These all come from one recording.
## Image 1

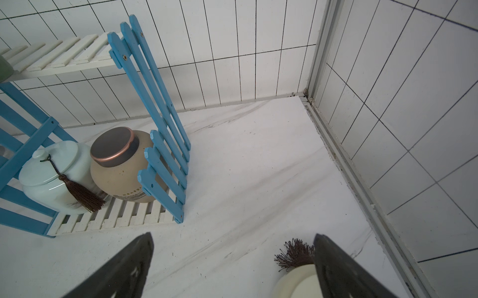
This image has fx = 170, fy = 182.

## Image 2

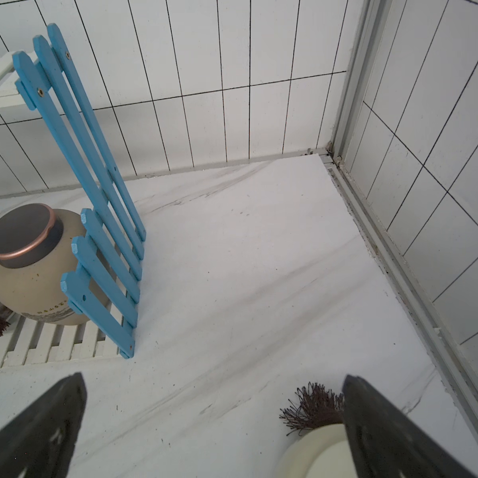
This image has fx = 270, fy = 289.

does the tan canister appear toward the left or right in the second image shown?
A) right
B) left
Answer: B
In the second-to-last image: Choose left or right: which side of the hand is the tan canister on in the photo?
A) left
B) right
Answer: A
